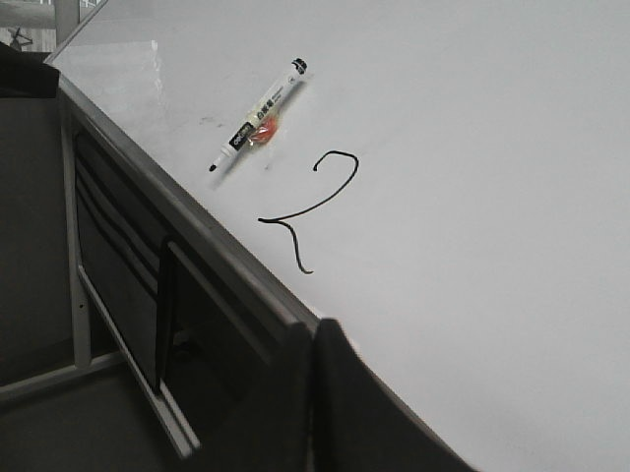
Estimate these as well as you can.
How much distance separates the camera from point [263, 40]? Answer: around 55.2 cm
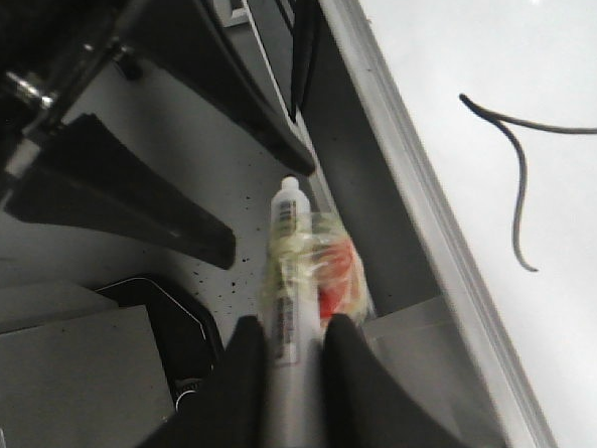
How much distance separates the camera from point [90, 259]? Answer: around 111.5 cm
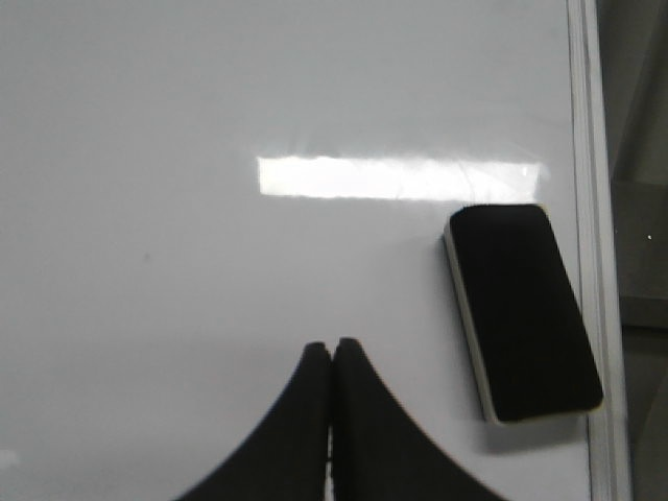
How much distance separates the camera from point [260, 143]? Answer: around 32.0 cm
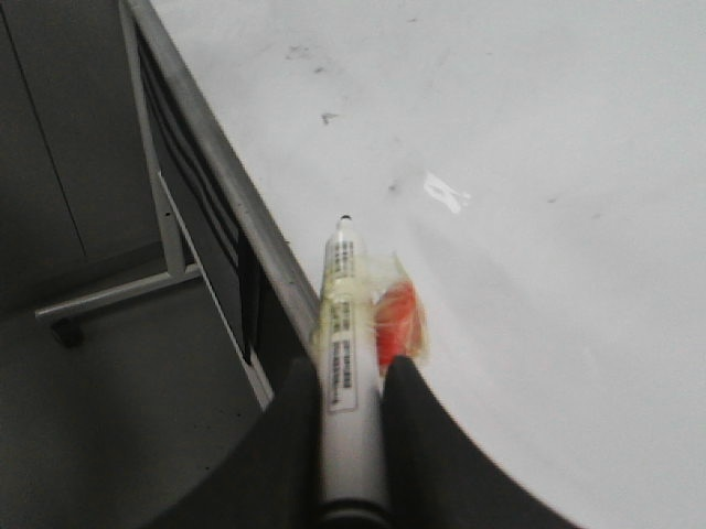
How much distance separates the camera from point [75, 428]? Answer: around 108.8 cm
